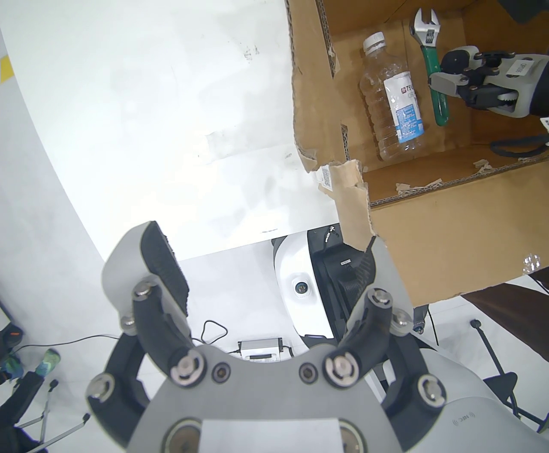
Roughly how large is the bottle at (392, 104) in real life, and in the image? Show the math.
Physical size: about 17.7 cm
Edge pixels: (371, 35), (407, 154)
Size in the image = sqrt((407 - 371)^2 + (154 - 35)^2) = 124 px
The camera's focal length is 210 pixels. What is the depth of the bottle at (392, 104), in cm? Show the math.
Depth = focal length * physical size / size in the image = 210 * 17.7 / 124 = 30.0 cm
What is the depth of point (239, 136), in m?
0.35
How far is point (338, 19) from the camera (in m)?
0.25
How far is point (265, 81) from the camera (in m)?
0.32
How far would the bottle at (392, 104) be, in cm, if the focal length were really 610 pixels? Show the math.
Depth = focal length * physical size / size in the image = 610 * 17.7 / 124 = 87.1 cm
